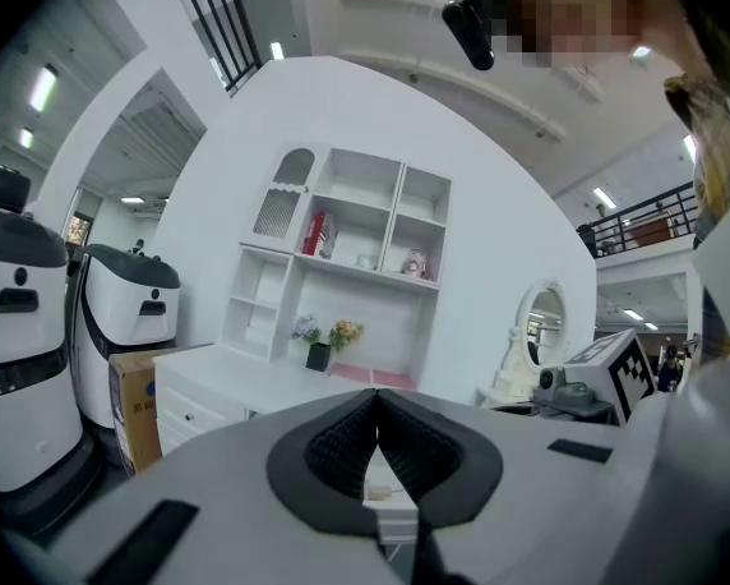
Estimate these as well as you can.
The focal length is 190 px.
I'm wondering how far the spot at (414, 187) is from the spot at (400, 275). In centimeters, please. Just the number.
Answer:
60.8
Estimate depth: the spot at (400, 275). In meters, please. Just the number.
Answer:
0.850
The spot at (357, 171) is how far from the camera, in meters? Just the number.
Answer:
1.056
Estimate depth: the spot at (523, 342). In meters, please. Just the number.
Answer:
1.030
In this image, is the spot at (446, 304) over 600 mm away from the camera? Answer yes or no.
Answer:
Yes.
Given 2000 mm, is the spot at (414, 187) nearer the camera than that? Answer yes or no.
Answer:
Yes.
